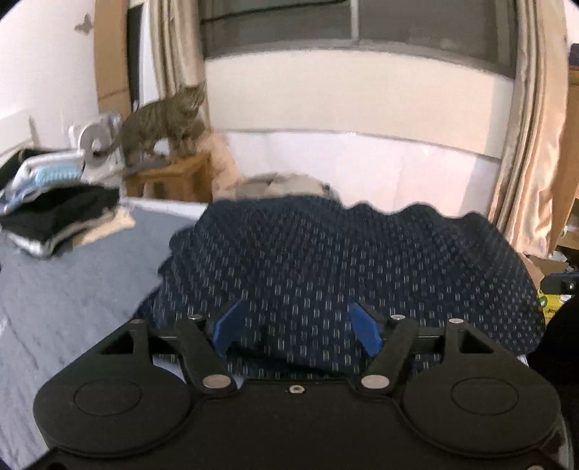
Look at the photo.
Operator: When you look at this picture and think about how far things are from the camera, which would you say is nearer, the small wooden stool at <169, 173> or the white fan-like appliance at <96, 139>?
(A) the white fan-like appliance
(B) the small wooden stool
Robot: B
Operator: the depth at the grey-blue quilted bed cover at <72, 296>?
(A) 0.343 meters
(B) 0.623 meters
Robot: A
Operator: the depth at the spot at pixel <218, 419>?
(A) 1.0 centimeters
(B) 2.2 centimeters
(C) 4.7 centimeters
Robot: C
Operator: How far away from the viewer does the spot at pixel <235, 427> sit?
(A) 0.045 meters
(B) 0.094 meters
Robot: A
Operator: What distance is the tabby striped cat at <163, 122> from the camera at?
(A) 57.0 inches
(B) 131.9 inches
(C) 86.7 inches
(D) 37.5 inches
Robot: D
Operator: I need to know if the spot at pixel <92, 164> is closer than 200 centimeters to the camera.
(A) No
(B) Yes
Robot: B
